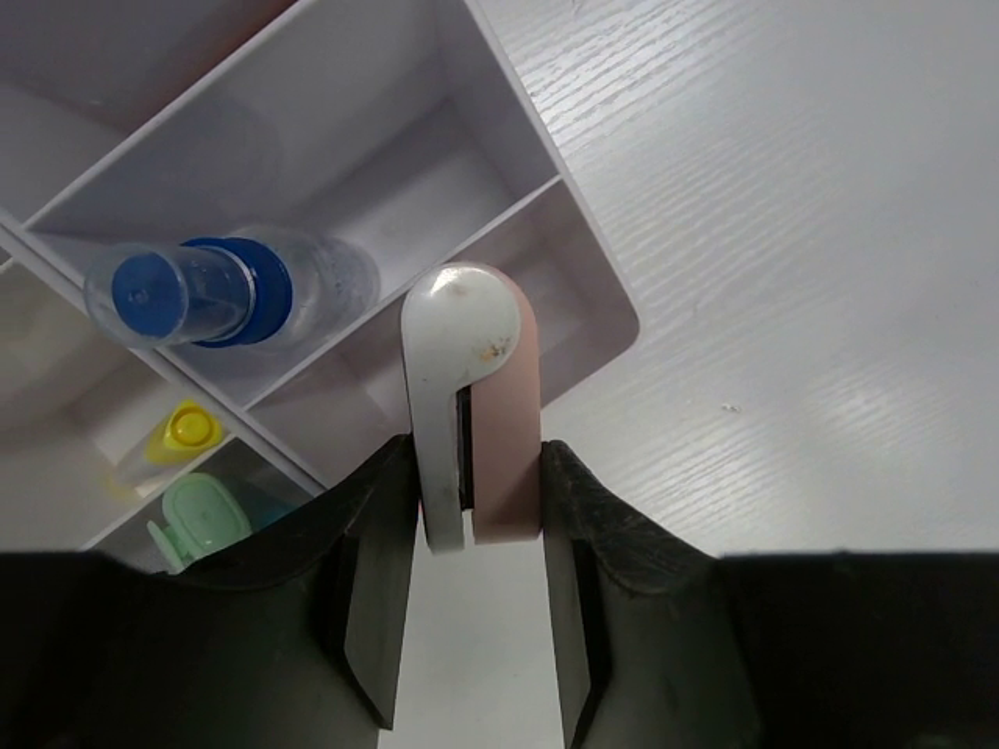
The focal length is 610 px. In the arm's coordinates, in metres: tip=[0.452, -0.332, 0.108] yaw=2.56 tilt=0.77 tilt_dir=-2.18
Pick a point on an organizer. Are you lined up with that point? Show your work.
Organizer: at (372, 124)
Going straight down, the gripper lands at: (479, 449)
Error right in the picture ~ -0.032 m
Error up in the picture ~ 0.090 m
Picture right, in the arm's axes = (cos(yaw), sin(yaw)) = (cos(2.56), sin(2.56)) = (-0.836, 0.549)
Picture up, in the arm's axes = (-sin(yaw), cos(yaw)) = (-0.549, -0.836)
Move = error right * picture right + error up * picture up = -0.032 * (-0.836, 0.549) + 0.090 * (-0.549, -0.836) = (-0.023, -0.093) m
Target = tip + move = (0.452, -0.332) + (-0.023, -0.093) = (0.429, -0.425) m
Length of the move = sqrt((-0.023)**2 + (-0.093)**2) = 0.096 m
Lined up (within 0.02 m)? 0.096 >= 0.02, so no
